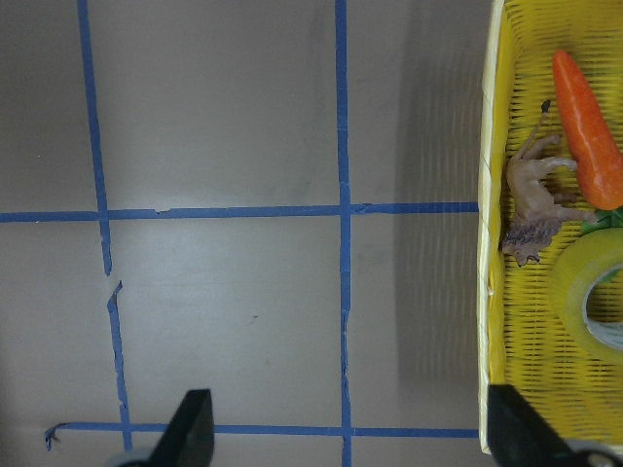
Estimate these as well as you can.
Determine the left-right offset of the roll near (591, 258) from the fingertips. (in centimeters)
That's 22.0 cm to the right.
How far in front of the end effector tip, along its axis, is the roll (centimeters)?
Looks like 22.2 cm.
